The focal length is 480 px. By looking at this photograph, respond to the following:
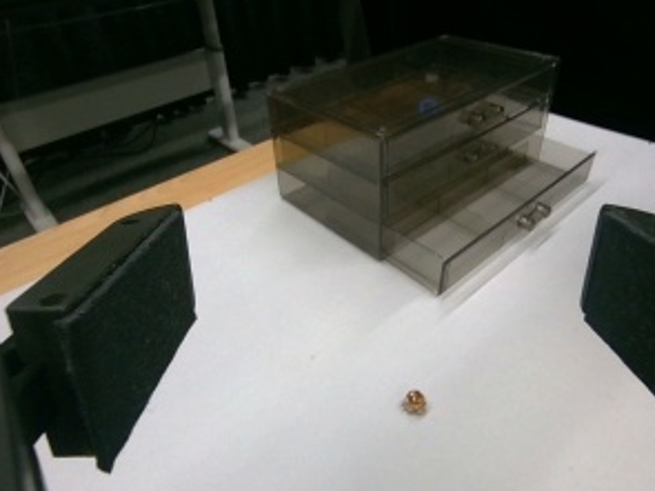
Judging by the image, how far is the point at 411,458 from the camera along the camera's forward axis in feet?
0.822

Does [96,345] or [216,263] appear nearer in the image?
[96,345]

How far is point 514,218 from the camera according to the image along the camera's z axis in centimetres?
36.8

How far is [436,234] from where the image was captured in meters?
0.402

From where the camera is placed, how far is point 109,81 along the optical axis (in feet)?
5.576

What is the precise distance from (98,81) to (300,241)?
1.589m

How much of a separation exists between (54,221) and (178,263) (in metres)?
1.830

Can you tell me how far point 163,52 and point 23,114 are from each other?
0.753 meters

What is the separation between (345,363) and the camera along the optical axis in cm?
30.5

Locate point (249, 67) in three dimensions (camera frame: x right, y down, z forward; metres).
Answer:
(-0.396, -0.913, 2.515)

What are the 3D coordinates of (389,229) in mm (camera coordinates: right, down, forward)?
(47, -12, 360)

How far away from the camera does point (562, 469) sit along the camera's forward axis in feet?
0.780

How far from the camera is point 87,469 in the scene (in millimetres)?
261

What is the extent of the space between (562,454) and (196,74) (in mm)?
1887

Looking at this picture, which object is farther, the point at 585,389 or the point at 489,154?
the point at 489,154

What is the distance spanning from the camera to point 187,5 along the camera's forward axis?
209.4cm

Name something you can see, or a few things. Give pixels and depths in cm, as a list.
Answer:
- bead [414,403]: 27.1 cm

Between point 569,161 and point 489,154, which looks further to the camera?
point 569,161
